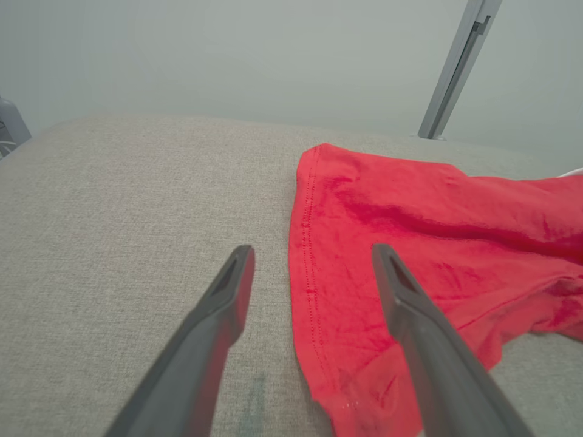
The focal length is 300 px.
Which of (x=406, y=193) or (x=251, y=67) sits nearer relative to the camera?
(x=406, y=193)

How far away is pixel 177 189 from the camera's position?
0.278 meters

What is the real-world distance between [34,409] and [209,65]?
23.87 inches

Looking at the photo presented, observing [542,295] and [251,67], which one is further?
[251,67]

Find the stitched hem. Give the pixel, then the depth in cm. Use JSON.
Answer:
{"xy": [305, 243], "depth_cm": 22.7}

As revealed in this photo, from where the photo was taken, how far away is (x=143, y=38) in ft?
1.892

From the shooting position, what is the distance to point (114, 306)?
19.3cm

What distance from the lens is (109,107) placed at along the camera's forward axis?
0.676 m

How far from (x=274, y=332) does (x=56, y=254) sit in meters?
0.165

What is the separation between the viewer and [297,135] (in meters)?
0.385

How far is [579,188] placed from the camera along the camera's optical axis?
0.825 ft

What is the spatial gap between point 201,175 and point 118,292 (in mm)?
132

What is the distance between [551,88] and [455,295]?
0.714 meters

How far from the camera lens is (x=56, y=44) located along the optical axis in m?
0.589

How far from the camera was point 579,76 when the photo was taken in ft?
1.902

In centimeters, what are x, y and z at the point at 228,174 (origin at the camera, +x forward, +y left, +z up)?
(29.9, 6.1, 4.2)

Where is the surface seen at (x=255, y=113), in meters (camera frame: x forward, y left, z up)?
(0.674, 0.080, 0.232)

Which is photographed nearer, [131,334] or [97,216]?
[131,334]
